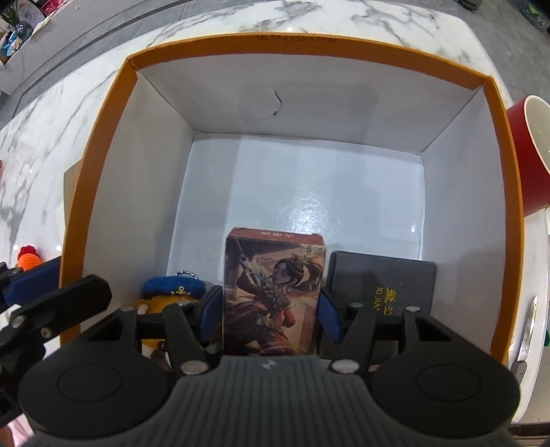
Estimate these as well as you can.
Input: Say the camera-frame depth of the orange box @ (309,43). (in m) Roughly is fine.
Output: 0.10m from the camera.
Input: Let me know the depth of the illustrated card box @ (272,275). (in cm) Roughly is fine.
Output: 12cm from the camera.
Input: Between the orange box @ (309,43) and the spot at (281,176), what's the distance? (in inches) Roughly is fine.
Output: Around 4in.
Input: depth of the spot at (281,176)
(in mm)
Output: Close to 194mm.
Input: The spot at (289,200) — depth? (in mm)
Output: Estimated at 191mm.
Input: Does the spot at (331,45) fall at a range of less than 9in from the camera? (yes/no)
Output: Yes
